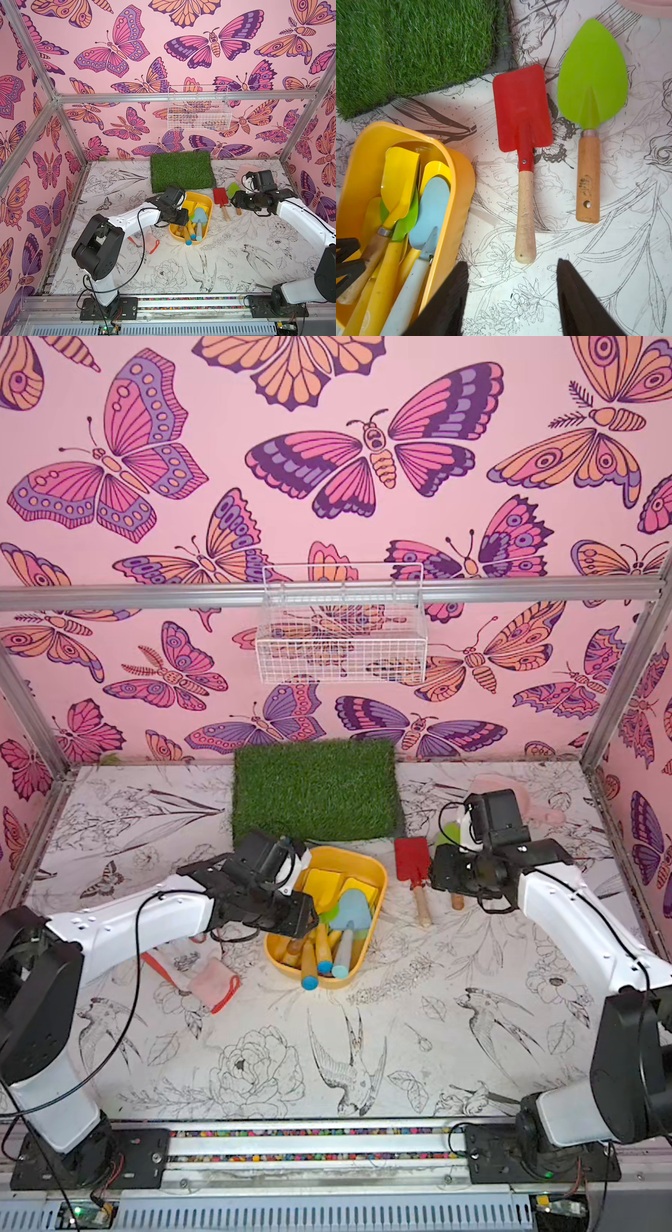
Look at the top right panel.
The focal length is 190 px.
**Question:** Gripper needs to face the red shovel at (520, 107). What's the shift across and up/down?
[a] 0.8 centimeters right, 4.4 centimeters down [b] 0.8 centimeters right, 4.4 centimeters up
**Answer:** b

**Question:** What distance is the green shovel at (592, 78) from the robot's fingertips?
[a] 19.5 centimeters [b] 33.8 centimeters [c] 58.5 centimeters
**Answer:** a

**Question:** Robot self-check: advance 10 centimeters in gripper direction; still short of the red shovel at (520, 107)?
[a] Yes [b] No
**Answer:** a

